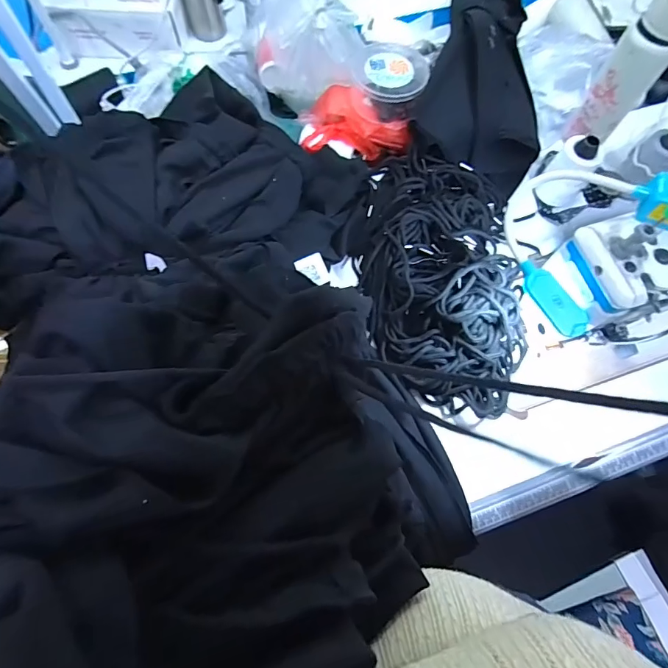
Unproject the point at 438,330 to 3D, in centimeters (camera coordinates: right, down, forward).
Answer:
(13.3, -0.5, 52.9)

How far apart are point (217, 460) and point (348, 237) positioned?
43.4 cm

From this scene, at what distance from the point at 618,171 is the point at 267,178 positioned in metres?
0.548

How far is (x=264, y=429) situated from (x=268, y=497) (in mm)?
40

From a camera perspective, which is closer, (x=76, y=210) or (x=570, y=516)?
(x=76, y=210)

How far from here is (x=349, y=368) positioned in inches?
11.85

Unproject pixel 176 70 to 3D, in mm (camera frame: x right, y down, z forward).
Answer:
(-239, -403, 638)

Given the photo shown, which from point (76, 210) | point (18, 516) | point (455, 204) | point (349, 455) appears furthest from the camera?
point (455, 204)

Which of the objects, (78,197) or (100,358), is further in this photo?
(78,197)

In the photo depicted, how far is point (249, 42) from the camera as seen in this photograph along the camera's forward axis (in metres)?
0.730

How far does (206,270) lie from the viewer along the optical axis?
1.325 feet

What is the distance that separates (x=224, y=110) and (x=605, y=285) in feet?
1.630

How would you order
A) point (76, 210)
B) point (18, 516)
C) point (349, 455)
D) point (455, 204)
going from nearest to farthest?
point (18, 516) → point (349, 455) → point (76, 210) → point (455, 204)

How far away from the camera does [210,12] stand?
725mm

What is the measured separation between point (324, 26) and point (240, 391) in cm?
58.8

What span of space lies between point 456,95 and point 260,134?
0.969 feet

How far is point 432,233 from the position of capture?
23.84 inches

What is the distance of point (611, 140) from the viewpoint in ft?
2.312

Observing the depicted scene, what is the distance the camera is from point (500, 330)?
526 millimetres

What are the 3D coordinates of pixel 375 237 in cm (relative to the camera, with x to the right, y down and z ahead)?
(6.0, -13.9, 60.0)

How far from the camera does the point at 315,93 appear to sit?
0.670 metres

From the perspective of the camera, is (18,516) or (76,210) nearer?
(18,516)

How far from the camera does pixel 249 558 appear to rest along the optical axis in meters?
0.237
